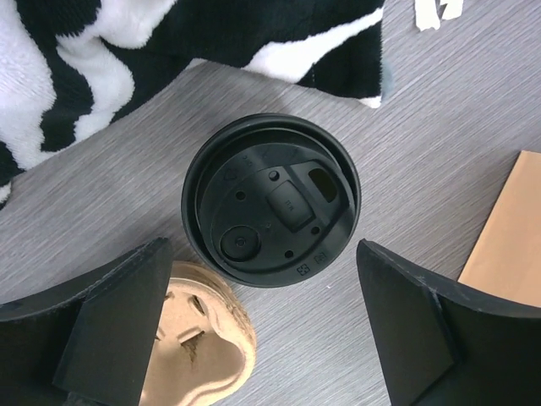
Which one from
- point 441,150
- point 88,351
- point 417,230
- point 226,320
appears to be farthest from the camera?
point 417,230

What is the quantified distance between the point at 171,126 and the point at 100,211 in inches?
3.28

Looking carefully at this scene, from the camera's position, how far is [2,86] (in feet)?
0.37

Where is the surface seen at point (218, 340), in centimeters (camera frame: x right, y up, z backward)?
(-4.0, -10.3, -25.1)

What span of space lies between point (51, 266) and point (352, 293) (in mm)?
248

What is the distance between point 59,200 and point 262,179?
174 mm

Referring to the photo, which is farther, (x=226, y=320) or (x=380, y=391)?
(x=380, y=391)

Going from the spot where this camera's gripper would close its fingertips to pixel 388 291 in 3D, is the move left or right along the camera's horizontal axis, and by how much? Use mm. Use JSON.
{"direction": "right", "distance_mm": 42}

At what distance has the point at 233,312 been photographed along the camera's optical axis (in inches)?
8.53

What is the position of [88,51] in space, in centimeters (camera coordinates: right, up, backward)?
(-7.0, 5.9, -12.6)

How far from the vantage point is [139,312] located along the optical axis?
0.363 ft

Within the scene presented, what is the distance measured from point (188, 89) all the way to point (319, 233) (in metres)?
0.14

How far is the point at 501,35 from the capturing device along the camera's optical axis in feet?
0.79

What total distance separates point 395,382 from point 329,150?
9.5 centimetres

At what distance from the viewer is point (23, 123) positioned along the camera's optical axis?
137mm

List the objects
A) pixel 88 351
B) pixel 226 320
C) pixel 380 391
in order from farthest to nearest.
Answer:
1. pixel 380 391
2. pixel 226 320
3. pixel 88 351

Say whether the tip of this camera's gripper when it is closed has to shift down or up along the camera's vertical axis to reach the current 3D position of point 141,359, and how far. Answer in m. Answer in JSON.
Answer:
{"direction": "down", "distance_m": 0.035}

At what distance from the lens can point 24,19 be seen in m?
0.10

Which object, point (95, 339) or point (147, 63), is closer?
point (95, 339)

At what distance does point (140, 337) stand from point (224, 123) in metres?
0.16

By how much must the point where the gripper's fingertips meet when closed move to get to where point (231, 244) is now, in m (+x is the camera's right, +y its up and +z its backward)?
(-0.015, 0.000, -0.007)

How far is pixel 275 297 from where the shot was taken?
0.29 m

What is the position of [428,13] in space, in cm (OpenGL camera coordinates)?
(10.8, 13.2, -22.6)

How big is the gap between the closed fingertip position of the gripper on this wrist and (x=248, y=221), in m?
0.01

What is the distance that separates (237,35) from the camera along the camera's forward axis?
0.17 metres

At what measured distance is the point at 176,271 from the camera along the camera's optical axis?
0.21 metres

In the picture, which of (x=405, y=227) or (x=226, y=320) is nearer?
(x=226, y=320)
